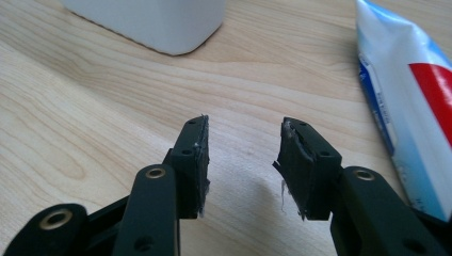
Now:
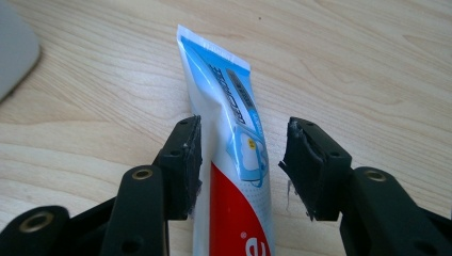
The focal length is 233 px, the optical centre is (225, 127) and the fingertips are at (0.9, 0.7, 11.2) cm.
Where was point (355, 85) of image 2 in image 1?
out of view
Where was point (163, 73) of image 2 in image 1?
[315, 37]
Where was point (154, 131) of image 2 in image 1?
[320, 72]
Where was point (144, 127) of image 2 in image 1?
[311, 69]
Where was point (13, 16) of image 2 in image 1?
out of view
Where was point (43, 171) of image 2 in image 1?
[237, 91]
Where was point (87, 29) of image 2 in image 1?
[249, 10]
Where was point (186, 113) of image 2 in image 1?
[342, 63]
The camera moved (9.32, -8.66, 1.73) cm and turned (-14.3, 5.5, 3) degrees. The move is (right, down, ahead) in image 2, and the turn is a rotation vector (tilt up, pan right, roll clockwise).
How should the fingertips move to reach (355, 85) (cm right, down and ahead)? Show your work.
In image 1: out of view, so can't triangulate
Depth by eye ≈ 16.4 cm
Right of the camera = (x - centre x) * depth / focal length = (355 - 225) * 16.4 / 233 = 9.2 cm
Down from the camera = (y - centre y) * depth / focal length = (85 - 127) * 16.4 / 233 = -3.0 cm
From the fingertips = (right, down, depth) - fingertips = (9.2, -3.0, 16.4) - (0.9, 0.7, 11.2) = (8.3, -3.7, 5.2) cm
Would closing now pinch that exact spot? no
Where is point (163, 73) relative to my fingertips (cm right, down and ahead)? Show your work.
In image 1: (315, 37)
Lens distortion: small
Corrected for the turn = (315, 37) rotated by (14.3, -5.5, -3) degrees = (294, -39)
Disparity in x = 294 - 163 = 131 px
Pixels from centre = 294 - 225 = 69 px
Depth = (focal length * move right - pixels from centre * move ahead) / disparity = (233 * 9.32 - 69 * 1.73) / 131 = (2171.56 - 119.37) / 131 = 2052.19 / 131 = 15.7 cm
Right of the camera = (x - centre x) * depth / focal length = (163 - 225) * 15.7 / 233 = -4.2 cm
Down from the camera = (y - centre y) * depth / focal length = (73 - 127) * 15.7 / 233 = -3.6 cm
From the fingertips = (right, down, depth) - fingertips = (-4.2, -3.6, 15.7) - (0.9, 0.7, 11.2) = (-5.1, -4.3, 4.5) cm
Would closing now pinch that exact spot? no
